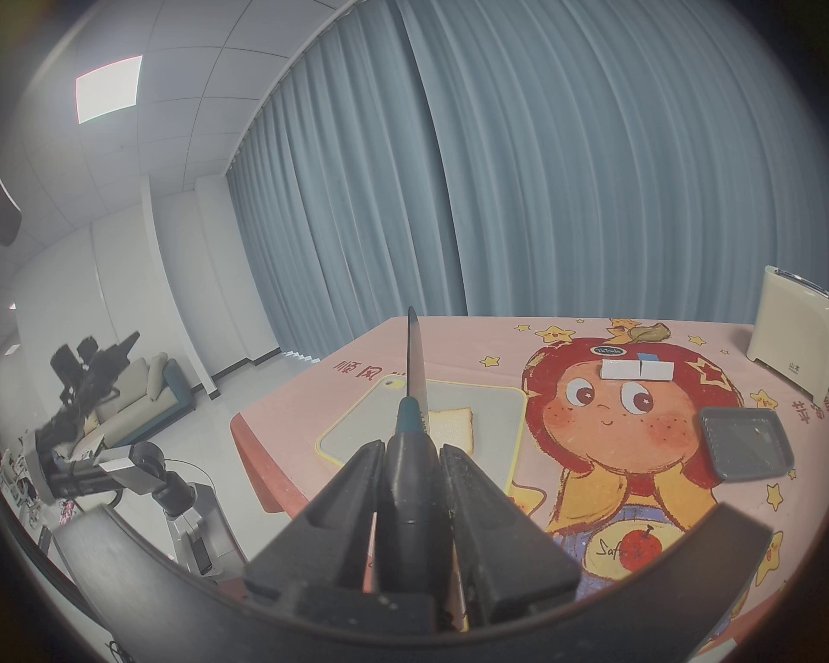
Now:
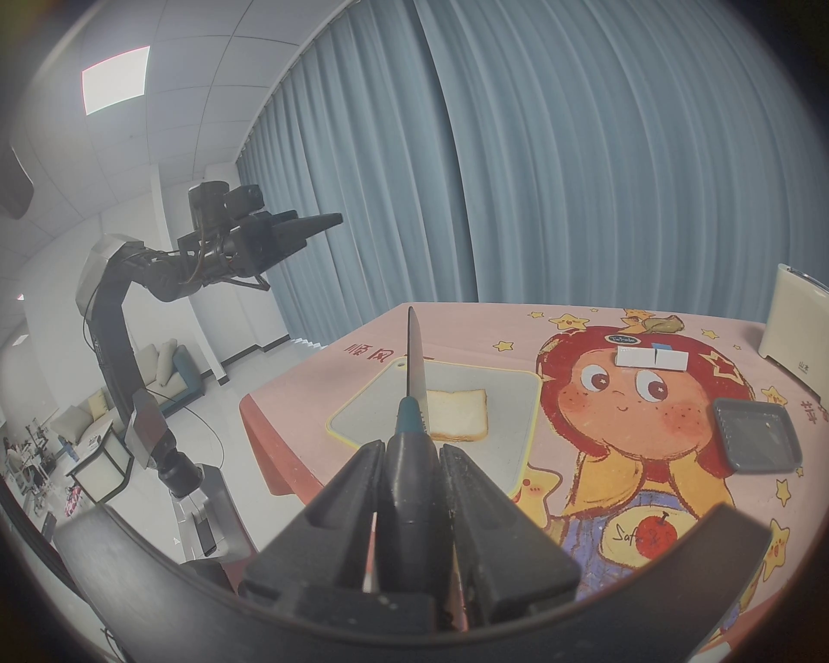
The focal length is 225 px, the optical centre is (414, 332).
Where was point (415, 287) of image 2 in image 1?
[404, 300]
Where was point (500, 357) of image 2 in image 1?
[487, 373]
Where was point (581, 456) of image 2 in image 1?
[565, 472]
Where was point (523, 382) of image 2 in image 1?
[508, 399]
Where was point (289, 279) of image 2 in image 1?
[279, 290]
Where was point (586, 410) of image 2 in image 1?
[571, 426]
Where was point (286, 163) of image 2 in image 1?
[276, 176]
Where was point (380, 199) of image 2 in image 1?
[368, 212]
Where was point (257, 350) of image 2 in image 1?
[248, 363]
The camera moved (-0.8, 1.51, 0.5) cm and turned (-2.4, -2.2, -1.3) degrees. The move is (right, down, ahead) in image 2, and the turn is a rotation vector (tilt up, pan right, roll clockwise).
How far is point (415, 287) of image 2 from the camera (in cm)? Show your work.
In image 1: (404, 300)
Lens distortion: small
Without the rotation = (404, 300) rotated by (2.4, 2.2, 1.3) degrees = (413, 290)
Parallax in y = 290 - 287 = 3 px, too small to triangulate
Depth: about 138.2 cm
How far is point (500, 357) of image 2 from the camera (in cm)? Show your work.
In image 1: (487, 373)
Lens distortion: small
Without the rotation = (487, 373) rotated by (2.4, 2.2, 1.3) degrees = (495, 366)
Parallax in y = 366 - 357 = 9 px, too small to triangulate
Depth: about 35.5 cm
